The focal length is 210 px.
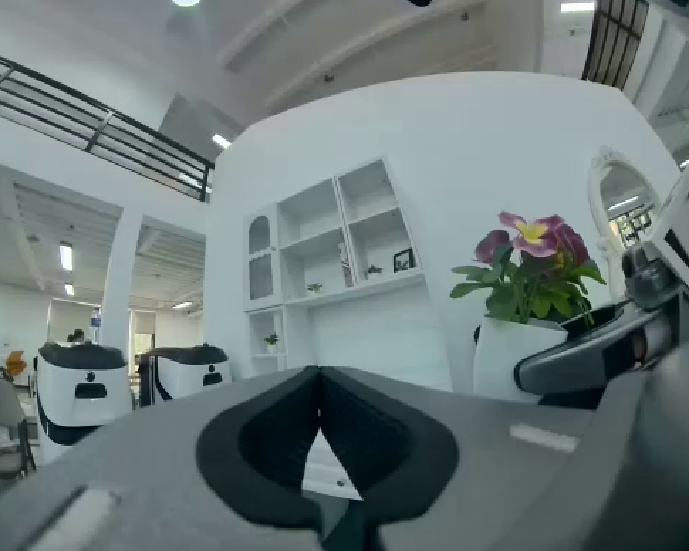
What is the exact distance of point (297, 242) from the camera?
1112 mm

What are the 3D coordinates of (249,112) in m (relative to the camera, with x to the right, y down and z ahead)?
(-1.755, -3.170, 3.254)

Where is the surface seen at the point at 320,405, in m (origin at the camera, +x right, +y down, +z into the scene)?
(-0.011, 0.068, 0.102)

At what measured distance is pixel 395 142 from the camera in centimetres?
126.0

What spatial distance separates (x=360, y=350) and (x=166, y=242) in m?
2.823

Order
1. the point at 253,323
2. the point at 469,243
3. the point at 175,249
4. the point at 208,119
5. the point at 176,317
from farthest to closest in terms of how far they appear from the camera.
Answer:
the point at 176,317, the point at 208,119, the point at 175,249, the point at 253,323, the point at 469,243

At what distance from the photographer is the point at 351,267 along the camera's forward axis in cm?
97.4

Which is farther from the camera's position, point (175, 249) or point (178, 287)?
point (178, 287)

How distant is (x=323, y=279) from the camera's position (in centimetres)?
127.8

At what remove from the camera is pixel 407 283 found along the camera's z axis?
1019 millimetres

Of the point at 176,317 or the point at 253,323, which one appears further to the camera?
the point at 176,317

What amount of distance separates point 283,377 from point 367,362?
113.7 cm

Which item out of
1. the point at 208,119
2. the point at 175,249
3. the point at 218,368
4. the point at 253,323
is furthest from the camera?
the point at 208,119

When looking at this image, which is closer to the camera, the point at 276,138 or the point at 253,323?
the point at 253,323

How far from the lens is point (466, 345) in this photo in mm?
902

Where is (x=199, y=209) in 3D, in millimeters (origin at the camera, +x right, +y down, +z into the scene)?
(-1711, -790, 2135)

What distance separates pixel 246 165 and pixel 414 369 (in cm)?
243.0

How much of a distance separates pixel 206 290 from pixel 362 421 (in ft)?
7.790

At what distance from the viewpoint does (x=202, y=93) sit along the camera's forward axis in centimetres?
241.1

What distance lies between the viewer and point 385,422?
0.223ft

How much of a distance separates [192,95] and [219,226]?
2655 mm

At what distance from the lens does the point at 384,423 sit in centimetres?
6.8

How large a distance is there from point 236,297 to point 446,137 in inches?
76.34
